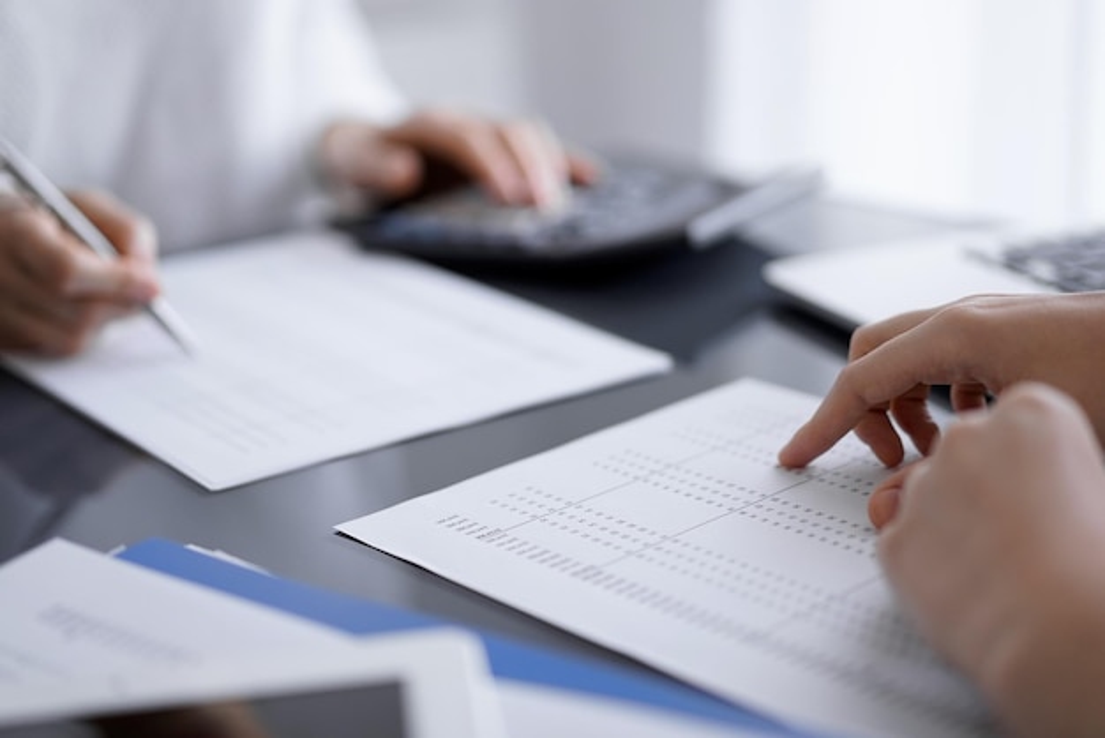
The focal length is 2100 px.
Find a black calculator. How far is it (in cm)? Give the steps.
Location: (583, 216)
Edge pixels: (343, 226), (816, 188)
Span in the image = √((816 − 343)² + (226 − 188)²) = 475 px
Physical span ≈ 20.0 cm
Depth = focal length × physical span / span in the image = 2100 × 20.0 / 475 = 88.4 cm
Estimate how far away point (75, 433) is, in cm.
70.8
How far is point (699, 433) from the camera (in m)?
0.683
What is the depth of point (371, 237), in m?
0.894
